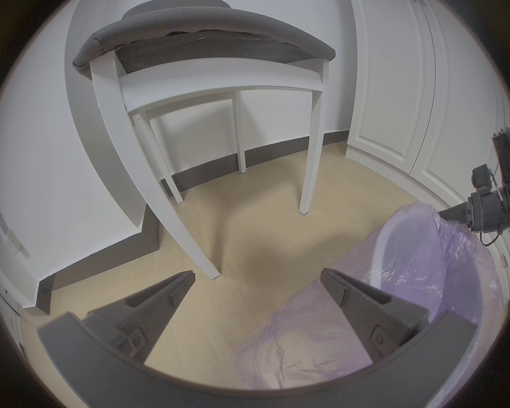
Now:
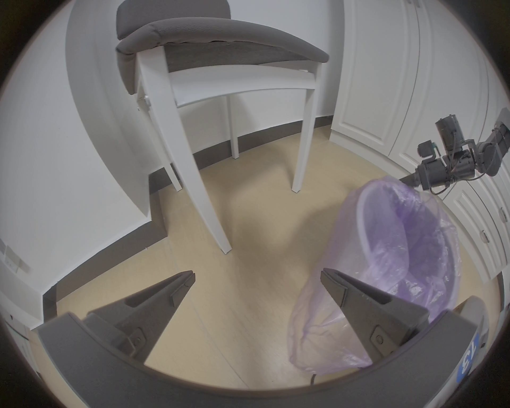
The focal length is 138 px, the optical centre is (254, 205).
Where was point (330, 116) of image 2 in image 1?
[346, 131]
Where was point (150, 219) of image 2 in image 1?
[140, 230]
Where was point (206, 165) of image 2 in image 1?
[210, 179]
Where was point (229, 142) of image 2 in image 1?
[236, 155]
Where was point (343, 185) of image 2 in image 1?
[359, 206]
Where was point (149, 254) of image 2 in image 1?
[139, 265]
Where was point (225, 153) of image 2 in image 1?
[232, 167]
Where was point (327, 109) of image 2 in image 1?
[344, 124]
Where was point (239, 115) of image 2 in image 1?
[247, 127]
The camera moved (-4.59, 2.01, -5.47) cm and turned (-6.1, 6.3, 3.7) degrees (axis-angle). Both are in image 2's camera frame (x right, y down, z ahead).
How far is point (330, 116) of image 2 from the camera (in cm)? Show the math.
Same point in image 1: (346, 131)
Lens distortion: too large to triangulate
Estimated depth: about 101.0 cm
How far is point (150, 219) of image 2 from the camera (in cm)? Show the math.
Same point in image 1: (140, 230)
Lens distortion: too large to triangulate
Estimated depth: about 33.7 cm
